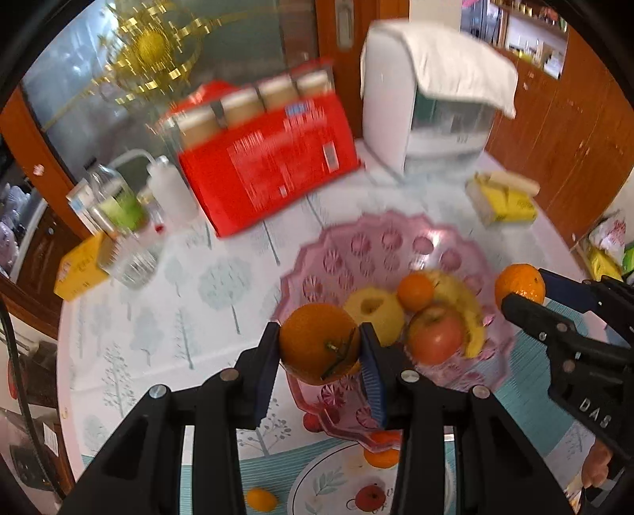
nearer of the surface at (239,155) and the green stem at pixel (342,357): The green stem at pixel (342,357).
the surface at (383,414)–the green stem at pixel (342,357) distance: 3.7 centimetres.
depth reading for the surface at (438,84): 22.5 centimetres.
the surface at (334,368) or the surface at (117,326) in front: The surface at (334,368).
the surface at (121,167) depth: 33.1 centimetres.
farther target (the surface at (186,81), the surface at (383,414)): The surface at (186,81).
